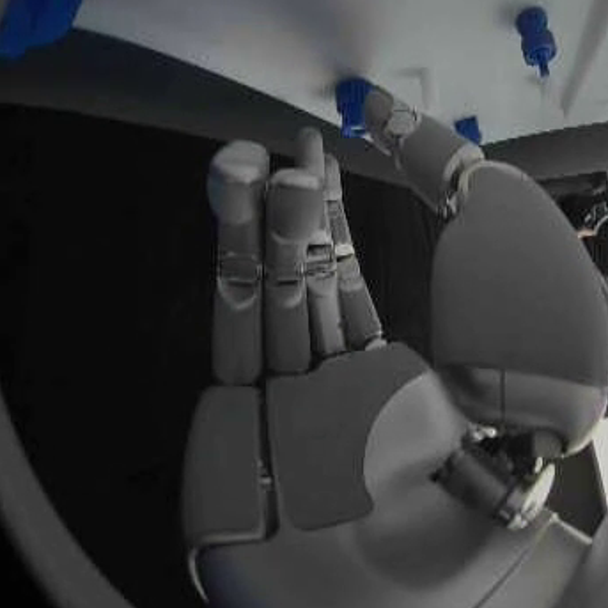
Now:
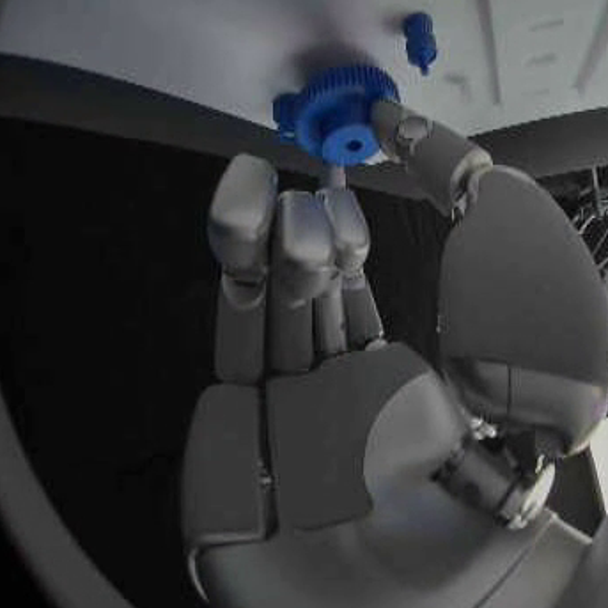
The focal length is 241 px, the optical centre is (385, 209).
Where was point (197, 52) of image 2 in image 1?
[262, 12]
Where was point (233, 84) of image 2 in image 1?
[297, 62]
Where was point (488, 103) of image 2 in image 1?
[557, 106]
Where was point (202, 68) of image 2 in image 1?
[263, 36]
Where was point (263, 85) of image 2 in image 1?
[335, 68]
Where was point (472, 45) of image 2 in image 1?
[570, 51]
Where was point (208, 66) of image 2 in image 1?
[272, 35]
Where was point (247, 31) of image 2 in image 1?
out of view
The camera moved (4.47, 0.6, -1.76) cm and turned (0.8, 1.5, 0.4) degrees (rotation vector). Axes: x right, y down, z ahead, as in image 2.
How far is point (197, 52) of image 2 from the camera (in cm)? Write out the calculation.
In image 1: (262, 12)
Lens distortion: too large to triangulate
Depth by eye ≈ 8.5 cm
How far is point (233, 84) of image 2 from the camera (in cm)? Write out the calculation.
In image 1: (297, 62)
Lens distortion: too large to triangulate
Depth by eye ≈ 11.4 cm
